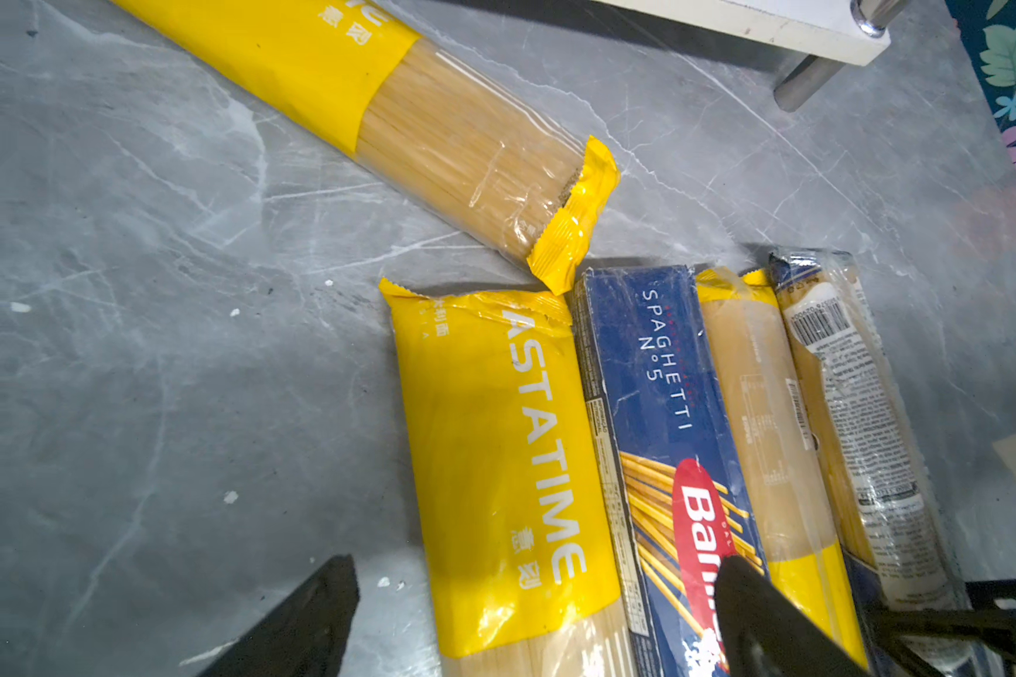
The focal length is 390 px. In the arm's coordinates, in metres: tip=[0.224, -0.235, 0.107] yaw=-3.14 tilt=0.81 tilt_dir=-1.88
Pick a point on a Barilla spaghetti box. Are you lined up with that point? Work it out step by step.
Barilla spaghetti box: pixel (677, 501)
Spot straight below the gripper: (480, 541)
Offset right in the picture ≈ 0.086 m
Offset up in the picture ≈ 0.014 m
Picture right, in the arm's axes = (cos(yaw), sin(yaw)) = (cos(-3.14), sin(-3.14)) = (-1.000, -0.002)
Picture up, in the arm's axes = (-sin(yaw), cos(yaw)) = (0.002, -1.000)
Move = offset right × picture right + offset up × picture up = 0.086 × (-1.000, -0.002) + 0.014 × (0.002, -1.000) = (-0.086, -0.014) m
New position = tip + move = (0.224, -0.235) + (-0.086, -0.014) = (0.138, -0.249) m
Length of the move = √((-0.086)² + (-0.014)²) = 0.087 m
Lined up (within 0.02 m)? 0.087 ≥ 0.02, so no
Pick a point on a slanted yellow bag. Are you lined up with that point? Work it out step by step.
Slanted yellow bag: pixel (533, 633)
Spot straight below the gripper: (480, 541)
Offset right in the picture ≈ 0.023 m
Offset up in the picture ≈ -0.032 m
Picture right, in the arm's axes = (cos(yaw), sin(yaw)) = (cos(-3.14), sin(-3.14)) = (-1.000, -0.002)
Picture up, in the arm's axes = (-sin(yaw), cos(yaw)) = (0.002, -1.000)
Move = offset right × picture right + offset up × picture up = 0.023 × (-1.000, -0.002) + (-0.032) × (0.002, -1.000) = (-0.023, 0.032) m
New position = tip + move = (0.224, -0.235) + (-0.023, 0.032) = (0.201, -0.203) m
Length of the move = √((-0.023)² + 0.032²) = 0.039 m
Lined up (within 0.02 m)? 0.039 ≥ 0.02, so no
